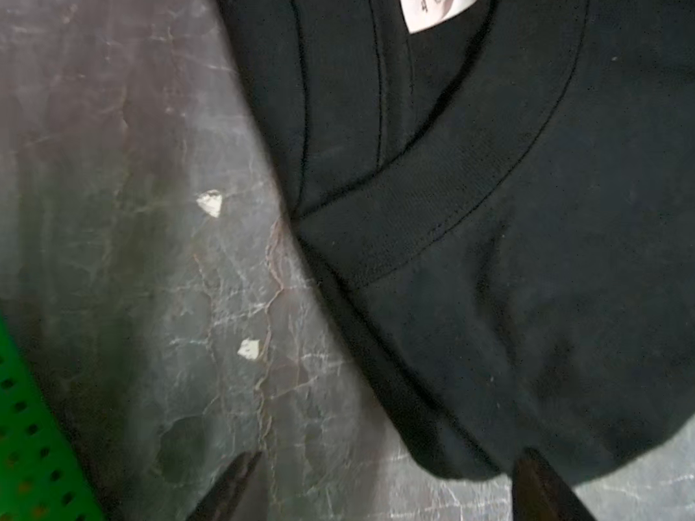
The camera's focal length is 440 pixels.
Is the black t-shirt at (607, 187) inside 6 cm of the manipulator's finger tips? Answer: Nope
